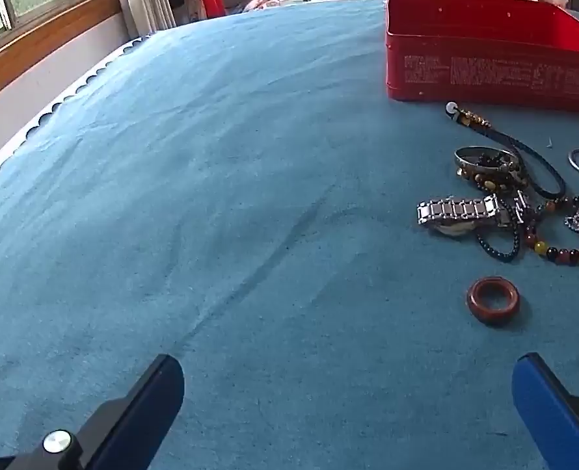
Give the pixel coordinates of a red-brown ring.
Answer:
(494, 299)

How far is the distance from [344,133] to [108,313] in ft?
0.755

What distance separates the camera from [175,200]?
11.89 inches

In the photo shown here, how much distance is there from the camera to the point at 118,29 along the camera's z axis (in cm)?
171.1

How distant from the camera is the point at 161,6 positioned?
71.52 inches

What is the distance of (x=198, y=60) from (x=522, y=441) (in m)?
0.609

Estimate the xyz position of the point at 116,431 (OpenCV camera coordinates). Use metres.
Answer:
(-0.039, 0.042, 0.074)

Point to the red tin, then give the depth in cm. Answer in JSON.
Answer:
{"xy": [503, 63], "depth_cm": 30.6}

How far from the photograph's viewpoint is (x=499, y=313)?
0.179m

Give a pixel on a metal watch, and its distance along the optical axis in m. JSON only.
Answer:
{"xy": [461, 214], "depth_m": 0.229}

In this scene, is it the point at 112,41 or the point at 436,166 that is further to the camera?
the point at 112,41

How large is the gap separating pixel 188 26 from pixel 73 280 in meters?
0.720

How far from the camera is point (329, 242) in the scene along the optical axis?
244 mm

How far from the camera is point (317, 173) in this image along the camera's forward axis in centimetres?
29.3

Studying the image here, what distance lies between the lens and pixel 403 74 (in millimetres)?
344

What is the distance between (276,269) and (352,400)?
0.306 ft

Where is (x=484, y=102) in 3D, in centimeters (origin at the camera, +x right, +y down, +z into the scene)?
(18.4, -13.2, 33.9)

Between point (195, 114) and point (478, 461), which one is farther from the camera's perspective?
point (195, 114)

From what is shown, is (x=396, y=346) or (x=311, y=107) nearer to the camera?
(x=396, y=346)

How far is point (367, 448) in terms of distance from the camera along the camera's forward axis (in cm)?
15.3
